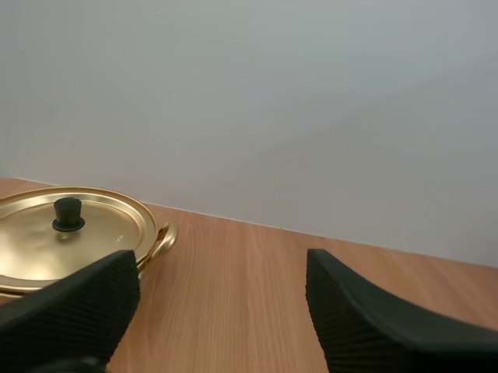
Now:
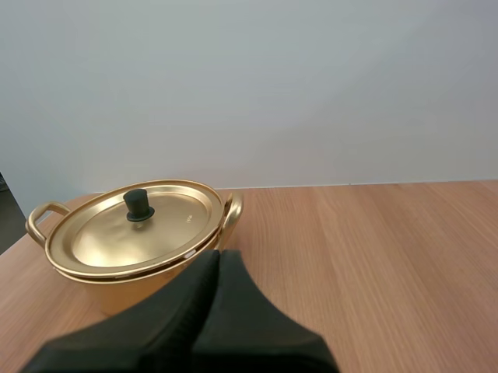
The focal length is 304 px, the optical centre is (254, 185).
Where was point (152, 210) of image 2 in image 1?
[83, 222]
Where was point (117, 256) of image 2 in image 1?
[31, 268]
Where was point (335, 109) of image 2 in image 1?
[284, 159]
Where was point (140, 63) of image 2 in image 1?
[107, 64]
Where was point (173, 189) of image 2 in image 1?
[109, 202]
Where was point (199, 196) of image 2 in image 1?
[135, 215]
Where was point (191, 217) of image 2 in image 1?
[121, 237]
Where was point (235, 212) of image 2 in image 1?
[168, 243]
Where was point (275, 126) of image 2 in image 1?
[226, 159]
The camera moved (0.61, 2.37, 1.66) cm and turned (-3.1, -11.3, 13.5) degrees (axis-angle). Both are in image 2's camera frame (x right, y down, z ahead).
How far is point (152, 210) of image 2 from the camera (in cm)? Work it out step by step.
Match in image 1: (83, 222)
Lens distortion: small
With the camera's turn undone = (83, 222) rotated by (3.1, 11.3, -13.5) degrees = (165, 232)
Disparity in y = 232 - 210 = 22 px
Pixels from centre = 232 - 185 = 47 px
Depth = (focal length * move down - pixels from centre * move ahead) / disparity = (304 * 2.37 - 47 * 1.66) / 22 = (720.48 - 78.02) / 22 = 642.46 / 22 = 29.2 cm
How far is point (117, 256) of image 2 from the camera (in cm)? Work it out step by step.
Match in image 1: (31, 268)
Lens distortion: small
With the camera's turn undone = (31, 268) rotated by (3.1, 11.3, -13.5) degrees = (134, 280)
Disparity in y = 280 - 256 = 24 px
Pixels from centre = 280 - 185 = 95 px
Depth = (focal length * move down - pixels from centre * move ahead) / disparity = (304 * 2.37 - 95 * 1.66) / 24 = (720.48 - 157.7) / 24 = 562.78 / 24 = 23.4 cm
